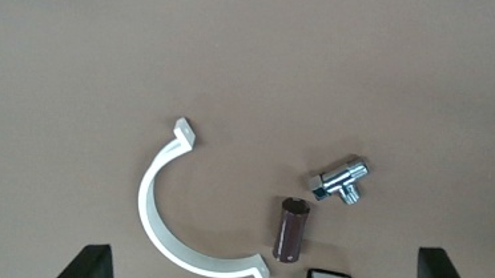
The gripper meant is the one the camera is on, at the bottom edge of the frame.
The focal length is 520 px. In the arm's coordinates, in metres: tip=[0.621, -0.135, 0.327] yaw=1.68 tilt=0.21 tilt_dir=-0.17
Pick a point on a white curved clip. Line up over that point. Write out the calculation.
White curved clip: at (210, 268)
Where the gripper would land: (305, 46)
Error right in the picture ≈ -0.106 m
Error up in the picture ≈ -0.242 m
Picture right, in the arm's axes = (cos(yaw), sin(yaw)) = (cos(1.68), sin(1.68)) = (-0.109, 0.994)
Picture up, in the arm's axes = (-sin(yaw), cos(yaw)) = (-0.994, -0.109)
Move = error right × picture right + error up × picture up = -0.106 × (-0.109, 0.994) + (-0.242) × (-0.994, -0.109) = (0.252, -0.079) m
New position = tip + move = (0.621, -0.135) + (0.252, -0.079) = (0.873, -0.214) m
Length of the move = √(0.252² + (-0.079)²) = 0.264 m
Lined up to begin with (within 0.02 m)? 0.264 ≥ 0.02, so no
